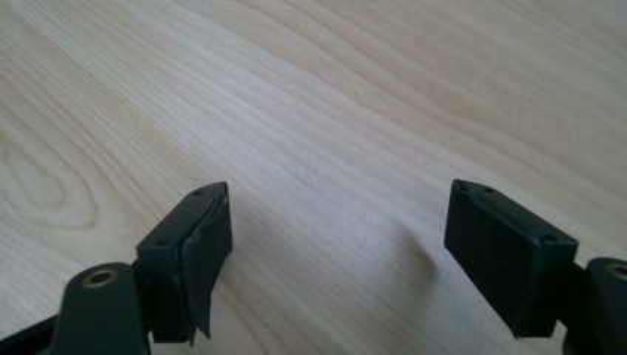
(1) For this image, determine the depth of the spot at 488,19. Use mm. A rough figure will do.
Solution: Roughly 173 mm
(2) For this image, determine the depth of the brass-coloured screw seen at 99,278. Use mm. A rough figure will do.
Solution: Roughly 61 mm
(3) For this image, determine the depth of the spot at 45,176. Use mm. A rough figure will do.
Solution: Roughly 112 mm
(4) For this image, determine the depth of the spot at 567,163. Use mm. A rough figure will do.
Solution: Roughly 138 mm
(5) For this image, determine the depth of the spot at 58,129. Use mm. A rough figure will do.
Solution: Roughly 120 mm
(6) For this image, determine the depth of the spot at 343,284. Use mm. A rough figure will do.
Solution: Roughly 108 mm
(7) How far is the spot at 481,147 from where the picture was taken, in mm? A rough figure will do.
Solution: Roughly 137 mm
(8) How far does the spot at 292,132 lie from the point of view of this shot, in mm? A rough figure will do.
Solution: Roughly 130 mm
